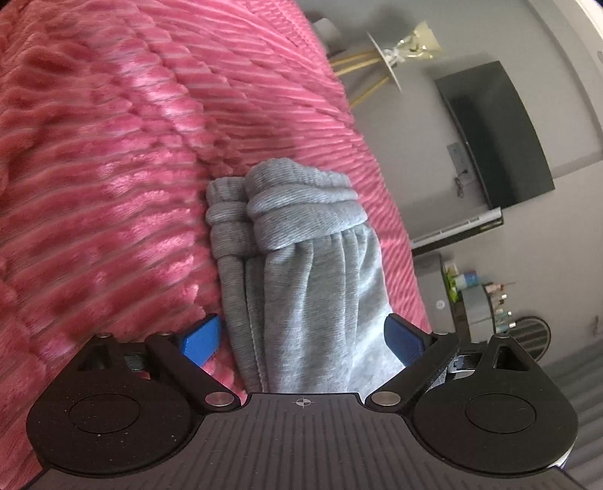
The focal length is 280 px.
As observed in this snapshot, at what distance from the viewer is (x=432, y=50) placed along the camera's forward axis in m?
1.37

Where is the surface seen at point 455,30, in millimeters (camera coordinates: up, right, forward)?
(1674, 1159, 1412)

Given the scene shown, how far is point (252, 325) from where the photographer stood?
14.4 cm

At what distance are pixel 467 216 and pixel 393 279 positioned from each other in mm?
1668

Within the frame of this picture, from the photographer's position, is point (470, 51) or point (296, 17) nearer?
point (296, 17)

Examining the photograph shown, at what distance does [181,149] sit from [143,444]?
16.1 cm

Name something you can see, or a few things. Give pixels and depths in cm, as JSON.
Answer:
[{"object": "folded grey pants", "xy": [301, 271], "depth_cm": 14.3}]

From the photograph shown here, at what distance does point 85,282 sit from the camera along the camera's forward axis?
0.09m

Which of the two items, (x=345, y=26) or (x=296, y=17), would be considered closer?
(x=296, y=17)

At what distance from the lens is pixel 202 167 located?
0.560 feet

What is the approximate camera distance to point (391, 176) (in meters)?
1.94

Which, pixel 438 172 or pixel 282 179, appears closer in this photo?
pixel 282 179

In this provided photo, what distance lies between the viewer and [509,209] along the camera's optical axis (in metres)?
1.55

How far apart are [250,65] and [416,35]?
1.76 m

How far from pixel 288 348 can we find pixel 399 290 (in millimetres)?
373

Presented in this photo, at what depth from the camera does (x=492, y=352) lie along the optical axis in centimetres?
7.3

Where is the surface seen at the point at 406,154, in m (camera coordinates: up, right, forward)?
(0.687, 0.740, 1.858)

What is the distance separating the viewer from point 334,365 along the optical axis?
5.35 inches
